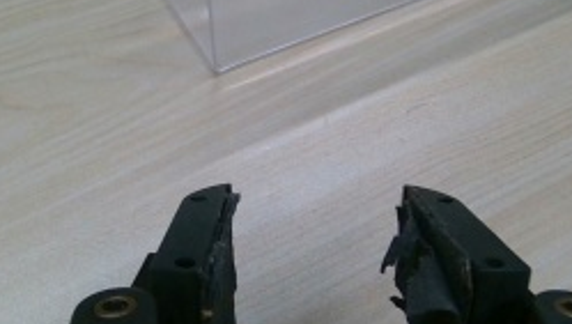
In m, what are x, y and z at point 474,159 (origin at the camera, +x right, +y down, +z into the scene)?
(0.062, 0.000, 0.167)

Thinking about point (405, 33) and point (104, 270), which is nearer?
point (104, 270)

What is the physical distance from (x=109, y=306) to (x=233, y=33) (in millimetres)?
119

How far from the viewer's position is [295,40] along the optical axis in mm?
189

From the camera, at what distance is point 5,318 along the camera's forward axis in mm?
130

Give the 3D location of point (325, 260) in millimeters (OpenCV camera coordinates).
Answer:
(11, 29, 144)

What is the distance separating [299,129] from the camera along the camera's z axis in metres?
0.17

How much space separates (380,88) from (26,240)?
12.7 centimetres

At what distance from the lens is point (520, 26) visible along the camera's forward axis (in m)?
0.20

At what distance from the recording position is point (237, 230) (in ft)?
0.48

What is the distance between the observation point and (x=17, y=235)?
144 mm

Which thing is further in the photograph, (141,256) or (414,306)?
(141,256)

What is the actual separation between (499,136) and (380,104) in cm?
4.2

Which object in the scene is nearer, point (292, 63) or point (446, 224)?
point (446, 224)

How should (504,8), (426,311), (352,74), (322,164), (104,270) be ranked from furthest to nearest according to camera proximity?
(504,8), (352,74), (322,164), (104,270), (426,311)

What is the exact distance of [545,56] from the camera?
196 millimetres

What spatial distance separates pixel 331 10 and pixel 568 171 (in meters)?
0.10

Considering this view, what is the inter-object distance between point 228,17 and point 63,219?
0.08 metres

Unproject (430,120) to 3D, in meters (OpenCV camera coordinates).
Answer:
(0.050, -0.014, 0.175)

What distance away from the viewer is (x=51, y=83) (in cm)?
17.8

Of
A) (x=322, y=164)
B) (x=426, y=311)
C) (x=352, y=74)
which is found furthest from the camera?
(x=352, y=74)

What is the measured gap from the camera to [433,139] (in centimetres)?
17.1
